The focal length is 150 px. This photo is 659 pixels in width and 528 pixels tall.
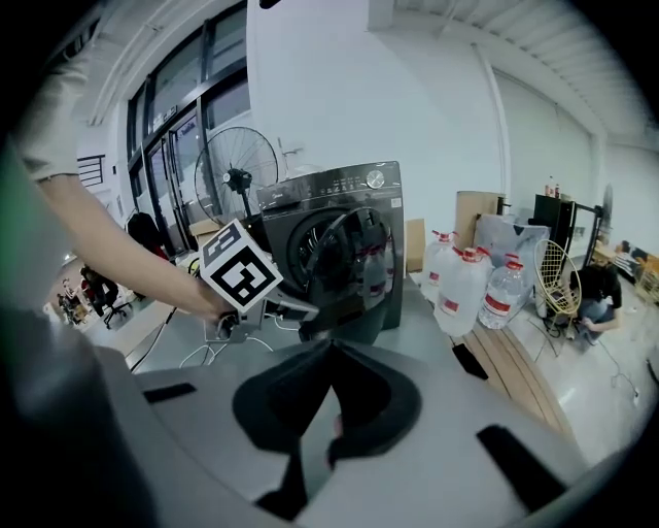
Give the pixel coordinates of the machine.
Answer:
[340, 237]

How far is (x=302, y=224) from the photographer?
2.071 feet

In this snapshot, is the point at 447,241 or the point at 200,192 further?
the point at 200,192

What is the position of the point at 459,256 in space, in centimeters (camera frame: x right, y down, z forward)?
(69.0, -3.9, 70.8)

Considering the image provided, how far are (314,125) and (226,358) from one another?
72.42 inches

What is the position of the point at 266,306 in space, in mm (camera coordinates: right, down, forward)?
(-86, 56, 189)

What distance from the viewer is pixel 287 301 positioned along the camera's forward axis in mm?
210

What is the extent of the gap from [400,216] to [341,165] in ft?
2.856

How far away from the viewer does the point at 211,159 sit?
4.852 feet

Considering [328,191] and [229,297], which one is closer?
[229,297]

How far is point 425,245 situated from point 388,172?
104.0cm

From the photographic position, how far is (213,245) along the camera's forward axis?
0.501 feet

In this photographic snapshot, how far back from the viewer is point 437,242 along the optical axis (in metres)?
1.016

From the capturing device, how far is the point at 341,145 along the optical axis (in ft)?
3.558

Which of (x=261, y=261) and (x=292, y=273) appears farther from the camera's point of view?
(x=292, y=273)

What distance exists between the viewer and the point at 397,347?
74.8 centimetres

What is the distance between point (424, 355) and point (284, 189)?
1023 mm

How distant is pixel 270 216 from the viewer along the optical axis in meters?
0.634
